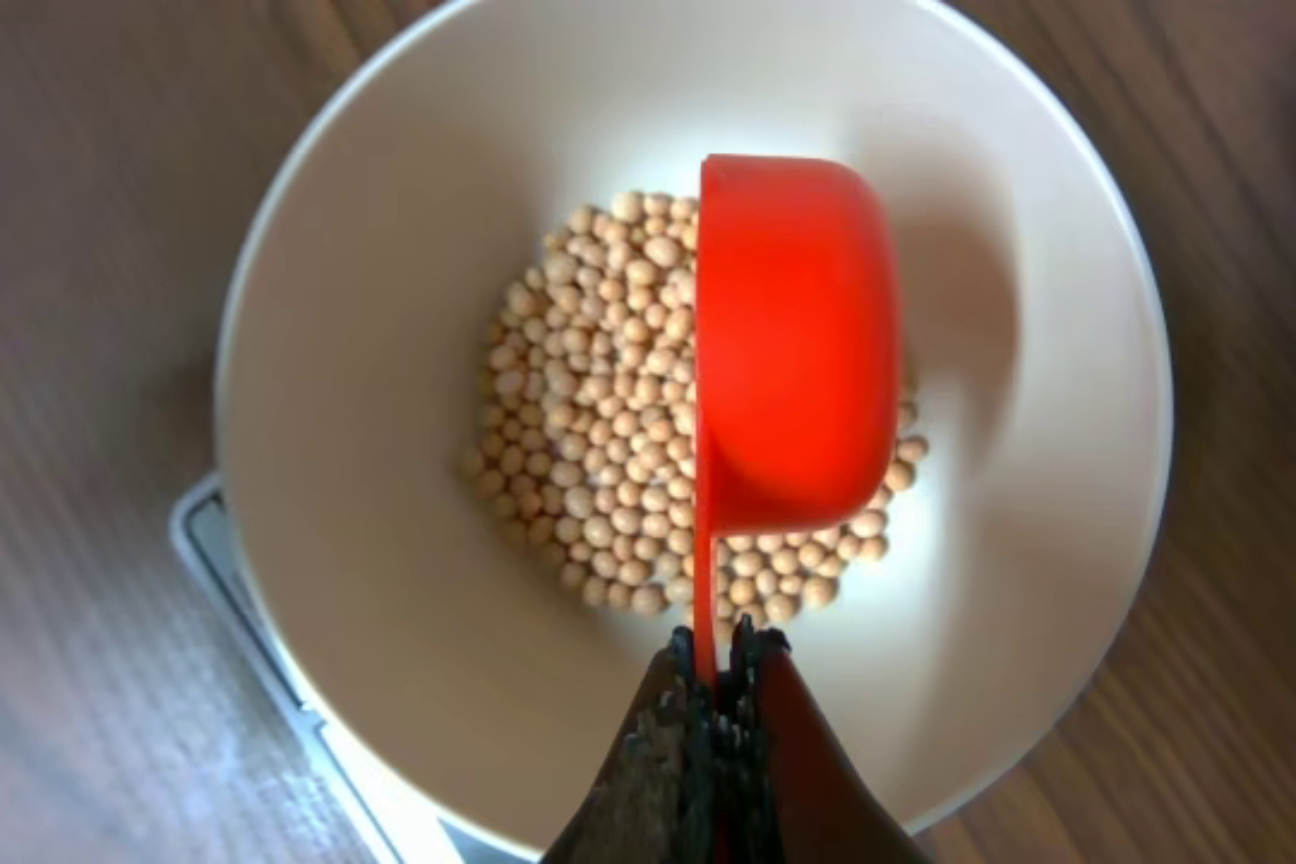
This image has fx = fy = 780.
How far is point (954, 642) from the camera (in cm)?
16.2
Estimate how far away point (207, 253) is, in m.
0.250
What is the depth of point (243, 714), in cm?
24.0
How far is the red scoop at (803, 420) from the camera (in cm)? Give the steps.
True size ≈ 2.8 cm
Edges: (698, 419), (895, 421)
Apparent size = sqrt((895 - 698)^2 + (421 - 419)^2) = 197 px
Depth = focal length * true size / apparent size = 780 * 2.8 / 197 = 11.1 cm
